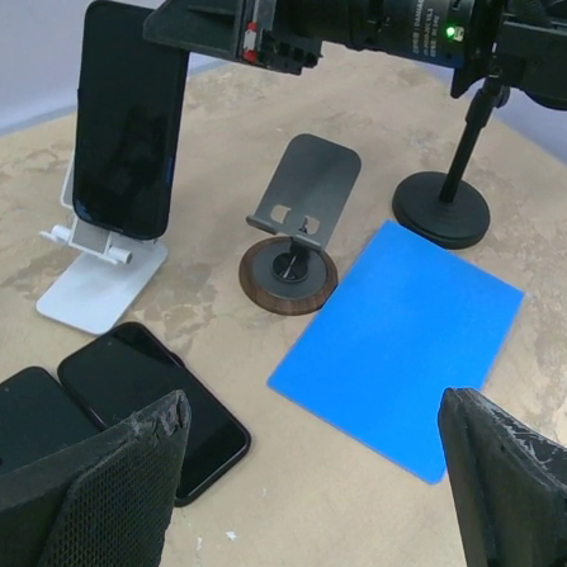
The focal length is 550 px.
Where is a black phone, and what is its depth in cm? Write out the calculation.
Position in the image: (131, 79)
Endpoints: (78, 115), (179, 125)
Span in pixels = sqrt((179 - 78)**2 + (125 - 115)**2) = 101 px
Actual span ~ 6.7 cm
Distance from the camera = focal length * actual span / span in pixels = 550 * 6.7 / 101 = 36.5 cm
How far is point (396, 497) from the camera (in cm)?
41.7
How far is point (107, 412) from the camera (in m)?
0.40
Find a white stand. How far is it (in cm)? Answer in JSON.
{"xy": [86, 301], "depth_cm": 45.4}
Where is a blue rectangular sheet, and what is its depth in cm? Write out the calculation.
Position in the image: (400, 341)
Endpoints: (329, 301), (477, 388)
Span in pixels = sqrt((477 - 329)**2 + (388 - 301)**2) = 172 px
Actual span ~ 15.6 cm
Distance from the camera = focal length * actual span / span in pixels = 550 * 15.6 / 172 = 49.9 cm
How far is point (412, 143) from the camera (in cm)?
69.5
